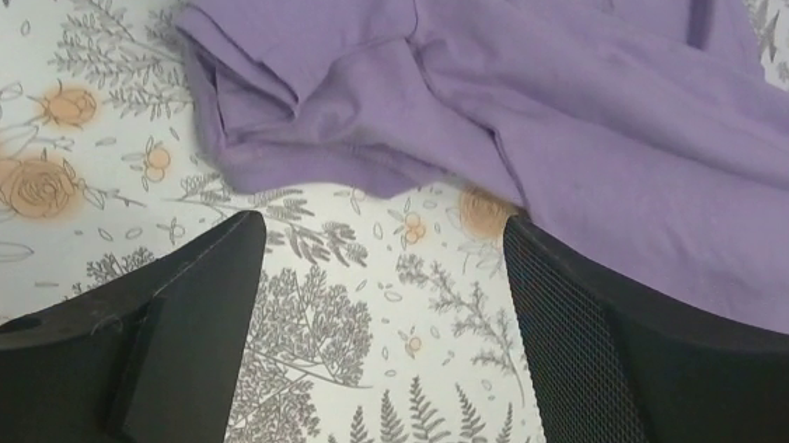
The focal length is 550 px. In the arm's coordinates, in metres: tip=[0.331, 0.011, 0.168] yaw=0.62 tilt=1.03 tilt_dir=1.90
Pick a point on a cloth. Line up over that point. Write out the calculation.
Cloth: pixel (606, 100)
Where the gripper would land: (255, 218)
Gap right in the picture ≈ 0.232 m
Gap up in the picture ≈ 0.080 m
Picture right, in the arm's axes = (cos(yaw), sin(yaw)) = (cos(0.62), sin(0.62)) = (0.814, 0.581)
Picture up, in the arm's axes = (-sin(yaw), cos(yaw)) = (-0.581, 0.814)
Move = gap right × picture right + gap up × picture up = 0.232 × (0.814, 0.581) + 0.080 × (-0.581, 0.814) = (0.142, 0.200) m
Target = tip + move = (0.331, 0.011) + (0.142, 0.200) = (0.473, 0.211) m
Distance to move = √(0.142² + 0.200²) = 0.245 m
Lined up before the move (within 0.02 m)? 0.245 ≥ 0.02, so no
